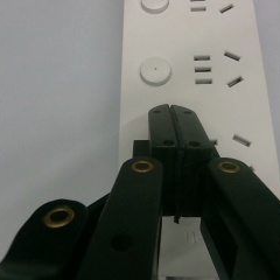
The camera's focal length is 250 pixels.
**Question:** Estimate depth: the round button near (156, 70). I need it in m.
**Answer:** Roughly 0.124m.

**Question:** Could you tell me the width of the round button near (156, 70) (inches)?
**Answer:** Roughly 0.6in.

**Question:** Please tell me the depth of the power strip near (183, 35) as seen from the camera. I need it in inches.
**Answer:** Roughly 5.2in.

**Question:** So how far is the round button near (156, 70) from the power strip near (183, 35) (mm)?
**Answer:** Roughly 26mm.

